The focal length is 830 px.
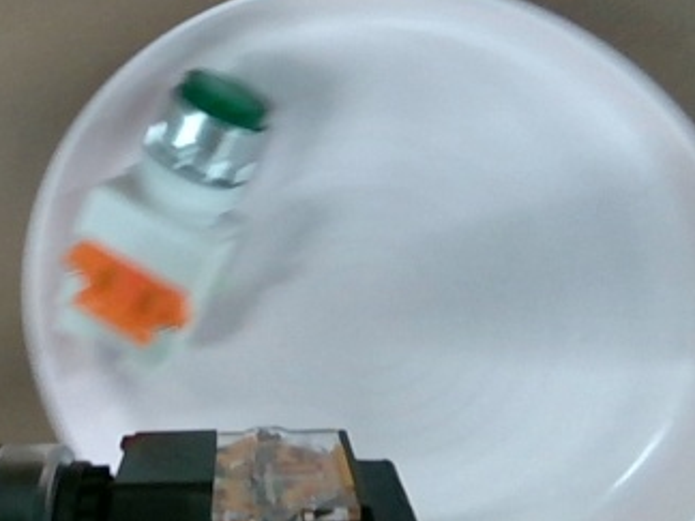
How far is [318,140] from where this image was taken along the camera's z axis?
223 mm

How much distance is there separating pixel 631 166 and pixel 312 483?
0.118 meters

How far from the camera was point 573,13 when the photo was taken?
208 millimetres

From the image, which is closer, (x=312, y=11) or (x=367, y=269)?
(x=312, y=11)

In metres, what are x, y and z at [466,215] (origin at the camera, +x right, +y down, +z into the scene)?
(0.031, -0.012, 0.226)

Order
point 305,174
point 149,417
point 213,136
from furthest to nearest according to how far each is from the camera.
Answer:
point 149,417 → point 305,174 → point 213,136

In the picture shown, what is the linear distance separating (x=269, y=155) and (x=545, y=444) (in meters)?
0.109

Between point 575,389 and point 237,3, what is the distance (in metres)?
0.135

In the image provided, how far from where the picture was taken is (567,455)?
0.791ft

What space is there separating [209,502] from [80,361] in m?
0.117

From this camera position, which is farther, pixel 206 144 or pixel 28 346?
pixel 28 346

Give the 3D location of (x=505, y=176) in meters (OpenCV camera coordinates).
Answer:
(0.040, -0.022, 0.221)

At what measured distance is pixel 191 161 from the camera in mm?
202

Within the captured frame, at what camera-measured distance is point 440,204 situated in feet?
0.740

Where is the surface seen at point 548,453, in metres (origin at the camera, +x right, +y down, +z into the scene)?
(0.054, 0.052, 0.242)

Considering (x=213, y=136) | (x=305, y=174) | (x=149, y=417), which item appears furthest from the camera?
(x=149, y=417)

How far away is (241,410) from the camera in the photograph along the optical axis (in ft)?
0.832

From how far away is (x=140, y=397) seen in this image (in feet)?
0.829

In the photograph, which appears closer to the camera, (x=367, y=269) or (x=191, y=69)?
(x=191, y=69)

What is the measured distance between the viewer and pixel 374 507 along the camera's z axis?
0.458 ft

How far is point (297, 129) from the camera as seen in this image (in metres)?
0.222

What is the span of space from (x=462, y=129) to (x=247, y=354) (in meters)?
0.090
